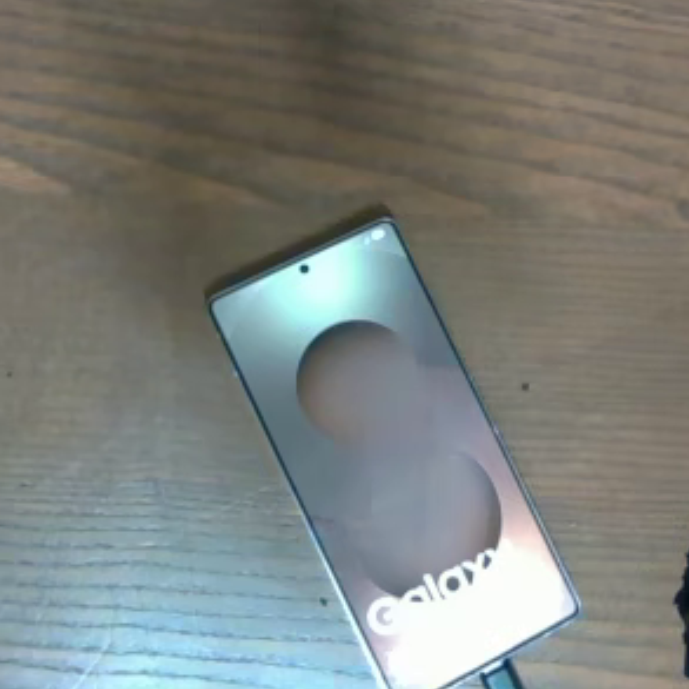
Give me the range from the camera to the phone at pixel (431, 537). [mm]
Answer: I'd say 272 millimeters.
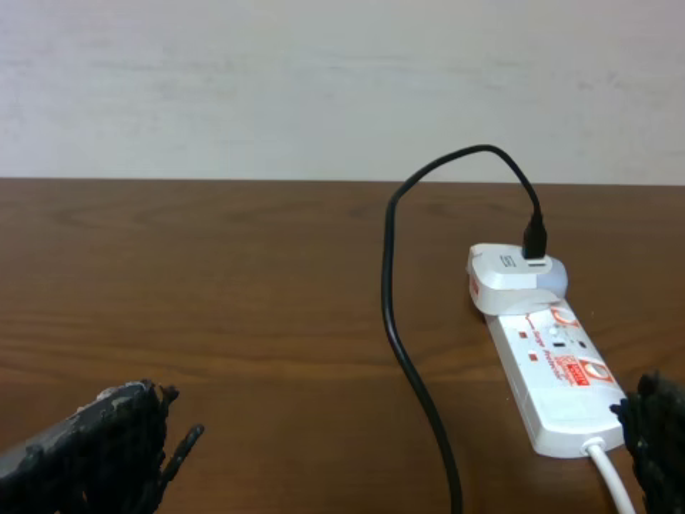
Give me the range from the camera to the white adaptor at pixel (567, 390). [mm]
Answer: I'd say 284 millimeters.
